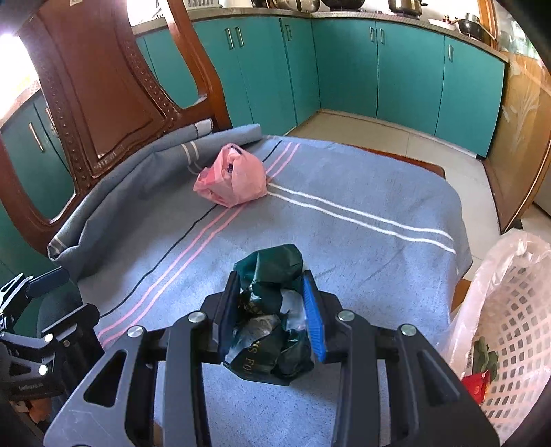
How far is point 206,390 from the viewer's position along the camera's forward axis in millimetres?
114

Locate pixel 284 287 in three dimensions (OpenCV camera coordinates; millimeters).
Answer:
(6, 33, 105)

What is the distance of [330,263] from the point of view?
0.564ft

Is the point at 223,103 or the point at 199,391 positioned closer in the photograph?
the point at 199,391

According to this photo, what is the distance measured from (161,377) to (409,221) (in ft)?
0.84

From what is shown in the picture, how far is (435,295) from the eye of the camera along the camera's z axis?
0.12m

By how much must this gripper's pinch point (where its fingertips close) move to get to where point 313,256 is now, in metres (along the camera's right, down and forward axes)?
(0.034, -0.008, 0.052)

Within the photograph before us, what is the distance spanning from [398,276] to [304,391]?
11.4cm

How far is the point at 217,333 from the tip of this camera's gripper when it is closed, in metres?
0.07

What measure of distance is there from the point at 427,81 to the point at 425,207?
1.26 meters

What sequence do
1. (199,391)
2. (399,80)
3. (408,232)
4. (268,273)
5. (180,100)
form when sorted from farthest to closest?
(399,80) > (180,100) > (408,232) > (268,273) > (199,391)

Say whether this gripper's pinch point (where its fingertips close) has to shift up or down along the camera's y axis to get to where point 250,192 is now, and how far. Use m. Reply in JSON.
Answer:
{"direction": "up", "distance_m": 0.070}

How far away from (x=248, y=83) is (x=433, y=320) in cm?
98.0

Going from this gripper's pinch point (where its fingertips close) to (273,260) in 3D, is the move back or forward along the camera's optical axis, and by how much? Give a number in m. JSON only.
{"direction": "back", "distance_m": 0.020}

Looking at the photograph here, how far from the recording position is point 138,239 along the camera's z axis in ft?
0.78

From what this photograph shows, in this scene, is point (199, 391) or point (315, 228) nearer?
point (199, 391)

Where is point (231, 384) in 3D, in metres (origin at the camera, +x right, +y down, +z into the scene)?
(-0.030, 0.116, 0.117)

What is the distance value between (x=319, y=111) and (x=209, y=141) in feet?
4.47

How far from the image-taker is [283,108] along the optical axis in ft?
3.42

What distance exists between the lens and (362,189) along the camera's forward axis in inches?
8.53

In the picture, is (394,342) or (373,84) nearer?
(394,342)

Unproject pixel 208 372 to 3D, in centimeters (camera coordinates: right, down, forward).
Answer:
(-4.8, 11.3, 12.5)

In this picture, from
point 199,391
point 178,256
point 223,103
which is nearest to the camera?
point 199,391

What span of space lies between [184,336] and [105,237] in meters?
0.25

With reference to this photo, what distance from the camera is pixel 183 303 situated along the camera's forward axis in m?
0.17

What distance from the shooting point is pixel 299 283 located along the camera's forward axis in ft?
0.36

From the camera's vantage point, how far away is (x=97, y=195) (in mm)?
198
